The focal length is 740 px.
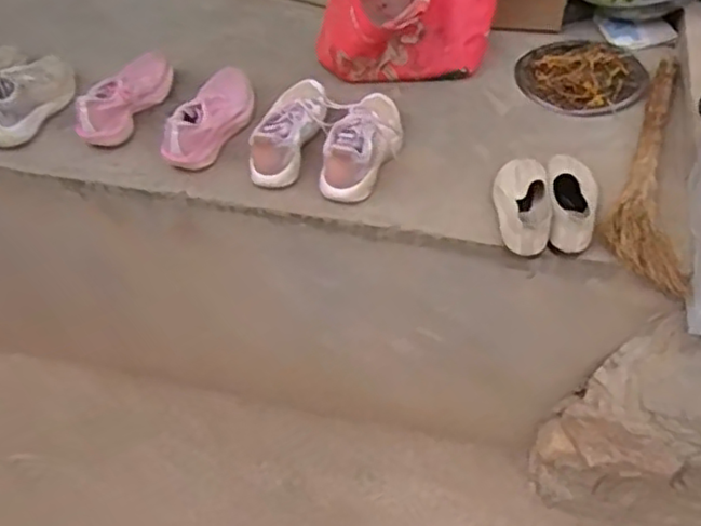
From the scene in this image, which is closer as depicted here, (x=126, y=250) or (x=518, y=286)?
(x=518, y=286)

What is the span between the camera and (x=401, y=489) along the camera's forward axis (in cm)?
159.7

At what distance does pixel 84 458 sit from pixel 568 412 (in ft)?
3.487

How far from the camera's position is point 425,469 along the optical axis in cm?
161.8

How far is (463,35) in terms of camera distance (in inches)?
59.68

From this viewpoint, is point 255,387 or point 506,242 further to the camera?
point 255,387

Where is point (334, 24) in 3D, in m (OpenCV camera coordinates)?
(-0.032, -0.479, 1.479)

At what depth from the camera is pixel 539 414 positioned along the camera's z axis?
150.3cm

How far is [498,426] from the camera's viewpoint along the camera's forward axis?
5.145ft

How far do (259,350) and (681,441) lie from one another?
89.1cm

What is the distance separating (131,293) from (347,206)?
1.858 feet

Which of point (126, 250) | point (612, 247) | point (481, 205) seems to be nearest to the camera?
point (612, 247)

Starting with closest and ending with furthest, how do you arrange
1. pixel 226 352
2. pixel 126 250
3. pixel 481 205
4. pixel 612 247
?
pixel 612 247, pixel 481 205, pixel 126 250, pixel 226 352

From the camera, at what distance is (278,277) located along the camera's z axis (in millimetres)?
1460

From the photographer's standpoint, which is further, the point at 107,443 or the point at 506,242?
the point at 107,443

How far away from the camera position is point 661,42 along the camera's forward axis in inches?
63.07

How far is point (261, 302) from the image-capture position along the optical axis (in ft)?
5.043

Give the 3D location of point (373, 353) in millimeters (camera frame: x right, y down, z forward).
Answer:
(48, 193, 1565)

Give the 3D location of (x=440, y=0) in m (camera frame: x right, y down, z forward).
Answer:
(0.181, -0.529, 1.483)

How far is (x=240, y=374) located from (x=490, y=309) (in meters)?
0.651

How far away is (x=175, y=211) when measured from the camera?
136.1cm

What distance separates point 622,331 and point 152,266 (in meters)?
0.922

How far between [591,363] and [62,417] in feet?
3.868
